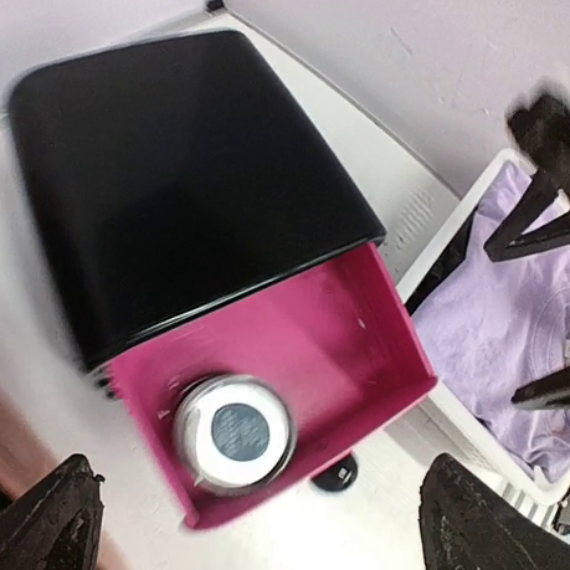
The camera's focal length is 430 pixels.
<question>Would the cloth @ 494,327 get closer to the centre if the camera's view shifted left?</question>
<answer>no</answer>
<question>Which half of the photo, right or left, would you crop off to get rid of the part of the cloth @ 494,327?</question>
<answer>right</answer>
